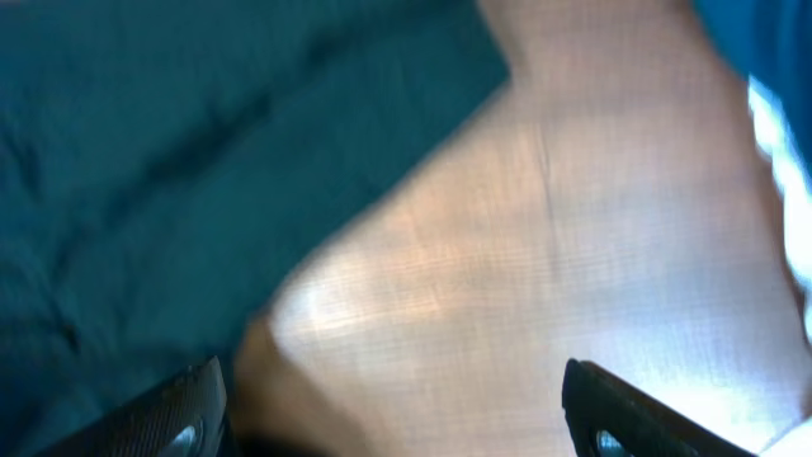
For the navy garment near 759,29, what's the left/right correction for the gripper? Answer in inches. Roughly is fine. Looks like 7 inches to the right.
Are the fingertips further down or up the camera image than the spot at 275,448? In the camera image, the fingertips appear further up.
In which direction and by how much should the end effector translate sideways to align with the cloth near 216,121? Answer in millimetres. 117 millimetres to the left, roughly.
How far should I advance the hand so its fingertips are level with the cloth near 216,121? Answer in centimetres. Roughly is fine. It's 19 centimetres.
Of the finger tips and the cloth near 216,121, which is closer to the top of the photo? The cloth near 216,121 is closer to the top edge than the finger tips.
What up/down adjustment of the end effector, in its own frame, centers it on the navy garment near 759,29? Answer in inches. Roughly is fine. The gripper should go 3 inches up.
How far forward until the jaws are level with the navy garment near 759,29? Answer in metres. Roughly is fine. 0.16 metres more.
